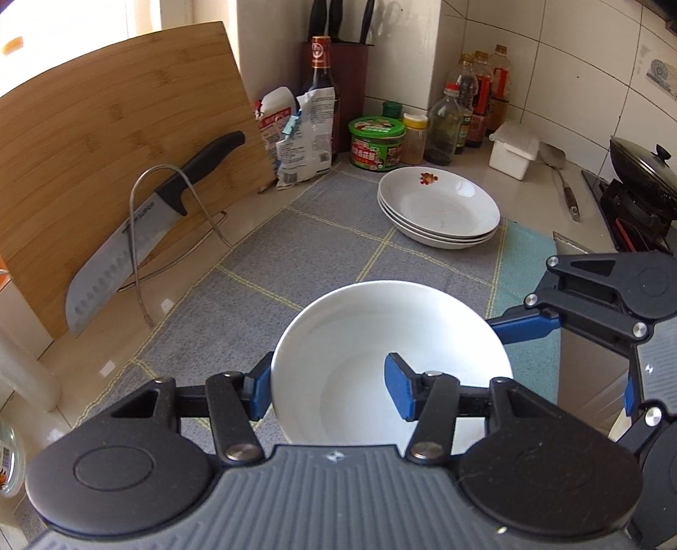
At which pixel can you see a bowl, and how far away, in meters? Write 'skip' for anything that's not in the picture. Answer: (391, 339), 0.18 m
Identify the one closer to the camera: the point at (224, 77) or the point at (79, 218). Answer: point at (79, 218)
Which of the point at (499, 416) and the plates at pixel (441, 211) is at the greater distance from the camera? Write 'skip' for anything that's not in the picture. Answer: plates at pixel (441, 211)
Is it more than 0.5 m from the camera to the board at pixel (105, 139)? Write 'skip' for anything that's not in the picture. Answer: No.
